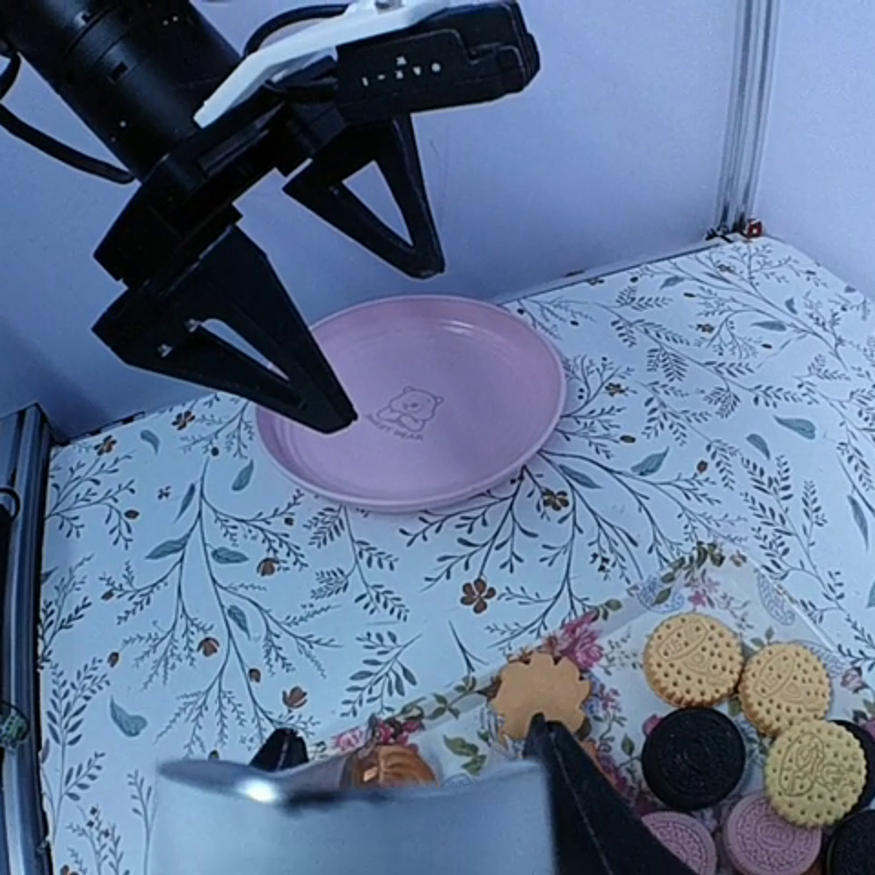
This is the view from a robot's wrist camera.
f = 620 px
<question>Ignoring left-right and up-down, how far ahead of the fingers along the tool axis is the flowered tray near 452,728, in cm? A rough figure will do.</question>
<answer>11 cm</answer>
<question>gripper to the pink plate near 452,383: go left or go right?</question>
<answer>right</answer>
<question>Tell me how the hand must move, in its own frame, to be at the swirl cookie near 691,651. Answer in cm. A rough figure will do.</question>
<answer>right by 13 cm, down by 11 cm and forward by 12 cm</answer>
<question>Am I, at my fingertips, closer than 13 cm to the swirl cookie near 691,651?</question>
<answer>no</answer>
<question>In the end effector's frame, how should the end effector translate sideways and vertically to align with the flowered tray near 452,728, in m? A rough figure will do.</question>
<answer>right by 0.02 m and down by 0.14 m</answer>
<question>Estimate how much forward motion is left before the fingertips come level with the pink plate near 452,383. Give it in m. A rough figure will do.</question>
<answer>0.33 m</answer>
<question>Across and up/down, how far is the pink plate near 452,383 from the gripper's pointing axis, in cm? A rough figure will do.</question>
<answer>right by 3 cm and down by 6 cm</answer>
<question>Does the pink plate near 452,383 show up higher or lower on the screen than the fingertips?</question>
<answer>higher</answer>
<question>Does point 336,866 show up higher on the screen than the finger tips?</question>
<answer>no</answer>
